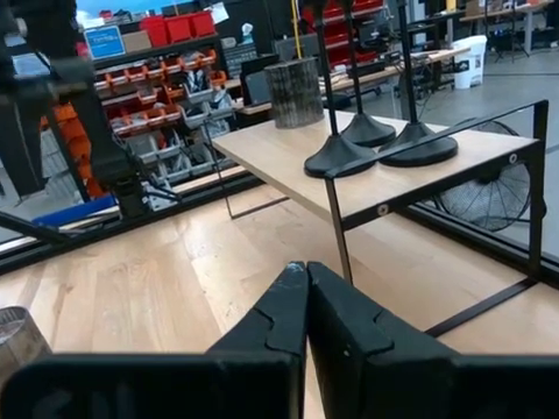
Q: Report the depth value at the surface at 140,143. (Unit: centimetres) Reply in plain English.
A: The range from the camera to the surface at 140,143 is 231.6 cm.
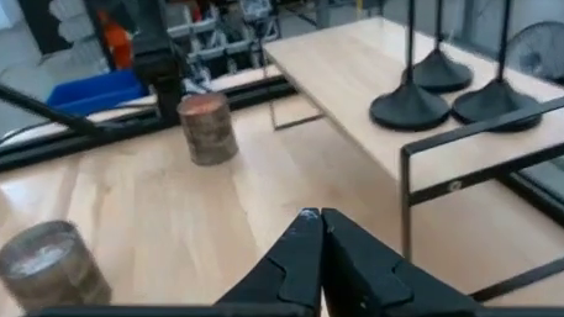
Q: Report the depth value at the surface at 494,91. (Unit: centimetres) Reply in plain English.
A: The range from the camera to the surface at 494,91 is 32.4 cm.
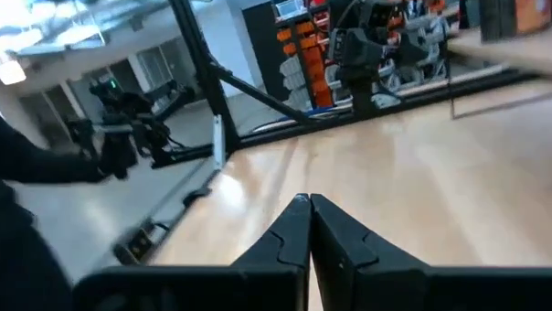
Q: Report the depth value at the surface at 101,61. (Unit: centimetres) Reply in plain English.
A: The range from the camera to the surface at 101,61 is 430.9 cm.
